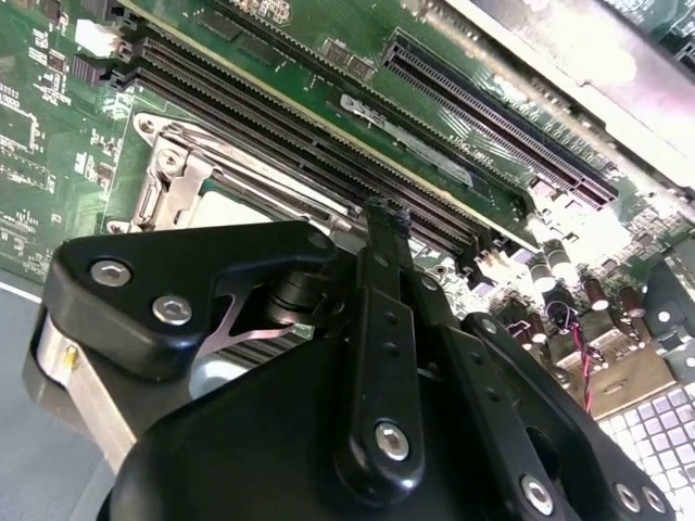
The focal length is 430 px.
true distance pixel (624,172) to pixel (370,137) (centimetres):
9.2
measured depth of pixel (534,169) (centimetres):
14.7
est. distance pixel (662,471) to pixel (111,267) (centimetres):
18.7
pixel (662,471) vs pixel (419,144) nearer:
pixel (419,144)
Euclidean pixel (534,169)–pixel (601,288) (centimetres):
6.3
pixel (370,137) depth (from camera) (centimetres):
11.9
